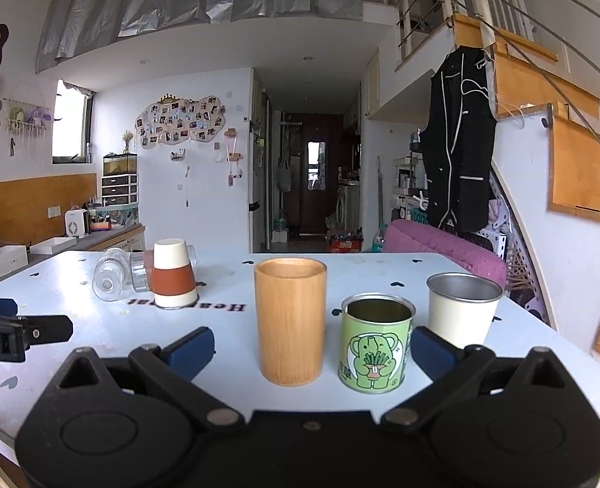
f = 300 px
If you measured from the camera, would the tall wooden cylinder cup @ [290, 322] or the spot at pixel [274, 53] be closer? tall wooden cylinder cup @ [290, 322]
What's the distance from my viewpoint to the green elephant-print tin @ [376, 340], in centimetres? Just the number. 25
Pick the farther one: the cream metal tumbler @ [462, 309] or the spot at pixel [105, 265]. spot at pixel [105, 265]
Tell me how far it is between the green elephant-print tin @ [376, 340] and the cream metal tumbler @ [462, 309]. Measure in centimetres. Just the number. 8
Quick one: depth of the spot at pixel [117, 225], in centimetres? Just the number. 233
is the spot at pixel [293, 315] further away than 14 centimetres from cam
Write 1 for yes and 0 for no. 1
